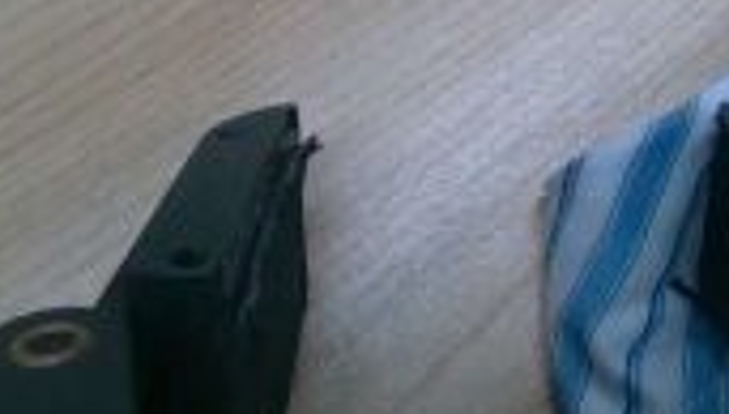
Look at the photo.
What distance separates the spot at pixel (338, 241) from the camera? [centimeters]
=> ~11.2 cm
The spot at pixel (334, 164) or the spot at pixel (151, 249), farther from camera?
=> the spot at pixel (334, 164)
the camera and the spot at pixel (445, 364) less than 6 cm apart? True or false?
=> false
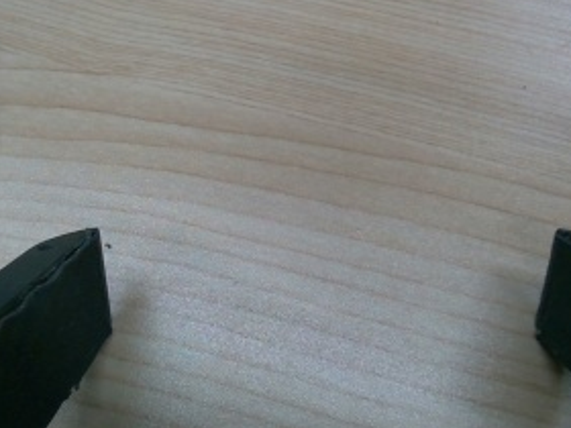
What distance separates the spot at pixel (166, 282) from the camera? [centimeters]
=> ~9.9 cm
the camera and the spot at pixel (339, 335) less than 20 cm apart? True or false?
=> true
